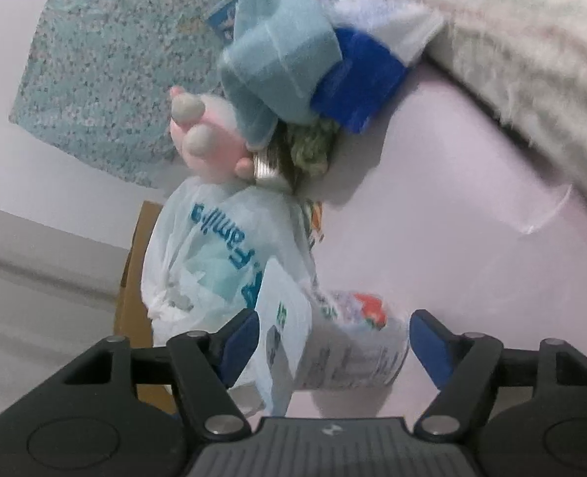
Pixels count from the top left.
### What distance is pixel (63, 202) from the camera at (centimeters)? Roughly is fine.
169 centimeters

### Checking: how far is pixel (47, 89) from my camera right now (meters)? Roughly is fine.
1.59 meters

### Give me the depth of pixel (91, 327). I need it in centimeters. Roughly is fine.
170 centimeters

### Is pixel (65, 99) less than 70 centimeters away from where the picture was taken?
No

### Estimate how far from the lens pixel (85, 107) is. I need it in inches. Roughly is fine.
67 inches

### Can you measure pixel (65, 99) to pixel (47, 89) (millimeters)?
135 millimeters

